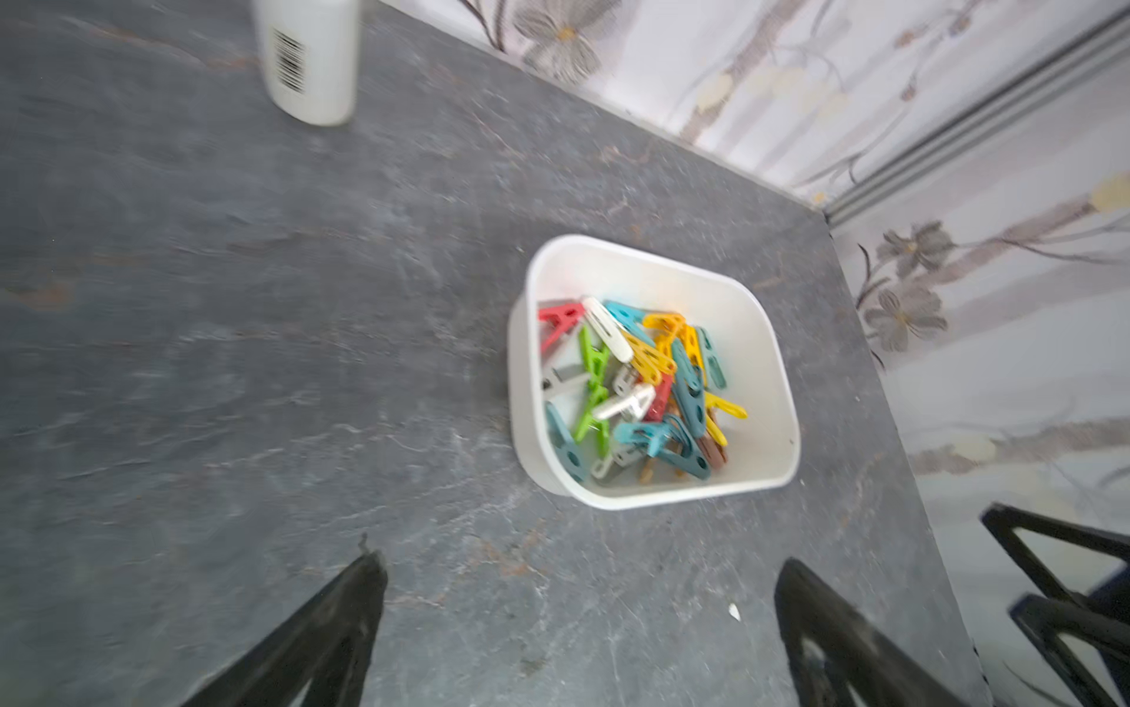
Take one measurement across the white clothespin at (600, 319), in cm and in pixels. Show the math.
Physical size ≈ 5.9 cm
Opposite edges: (584, 298), (631, 359)
Size in the image = sqrt((631 - 584)^2 + (359 - 298)^2) = 77 px
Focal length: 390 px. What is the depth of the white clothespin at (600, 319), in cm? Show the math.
Depth = focal length * physical size / size in the image = 390 * 5.9 / 77 = 29.9 cm
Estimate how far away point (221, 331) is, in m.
0.201
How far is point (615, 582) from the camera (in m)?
0.271
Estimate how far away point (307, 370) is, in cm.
21.6
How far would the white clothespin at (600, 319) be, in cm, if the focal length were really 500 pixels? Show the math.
Depth = focal length * physical size / size in the image = 500 * 5.9 / 77 = 38.3 cm
